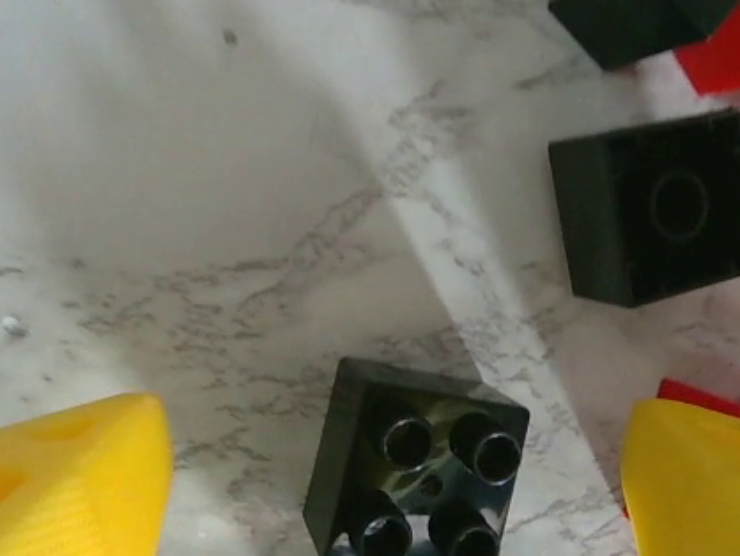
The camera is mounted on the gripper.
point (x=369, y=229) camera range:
5 inches.
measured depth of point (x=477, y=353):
6 inches.
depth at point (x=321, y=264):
5 inches.
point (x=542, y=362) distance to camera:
6 inches.
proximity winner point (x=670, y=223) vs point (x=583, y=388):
Point (x=670, y=223).
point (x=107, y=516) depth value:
3 inches.
